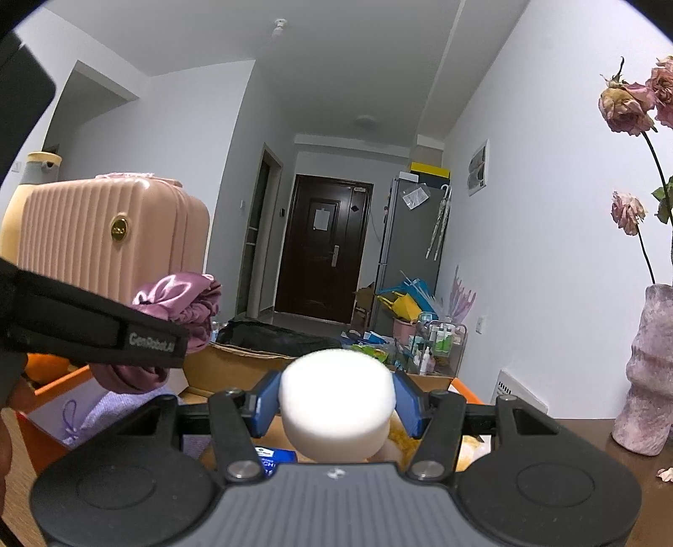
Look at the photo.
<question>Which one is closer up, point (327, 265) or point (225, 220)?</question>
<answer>point (225, 220)</answer>
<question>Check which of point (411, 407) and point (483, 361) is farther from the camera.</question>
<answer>point (483, 361)</answer>
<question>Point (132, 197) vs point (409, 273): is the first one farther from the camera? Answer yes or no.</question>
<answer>no</answer>
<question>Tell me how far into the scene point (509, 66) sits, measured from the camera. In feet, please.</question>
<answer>4.1</answer>
